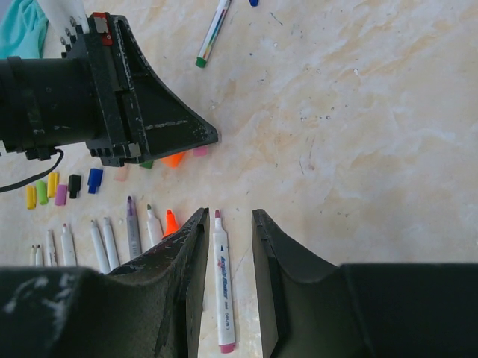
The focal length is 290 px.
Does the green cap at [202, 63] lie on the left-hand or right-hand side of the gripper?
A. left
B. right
A
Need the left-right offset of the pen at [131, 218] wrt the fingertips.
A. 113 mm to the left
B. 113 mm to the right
A
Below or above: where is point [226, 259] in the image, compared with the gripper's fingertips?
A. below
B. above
A
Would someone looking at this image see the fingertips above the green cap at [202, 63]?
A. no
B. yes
A
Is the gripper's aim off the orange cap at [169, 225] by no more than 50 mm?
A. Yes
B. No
B
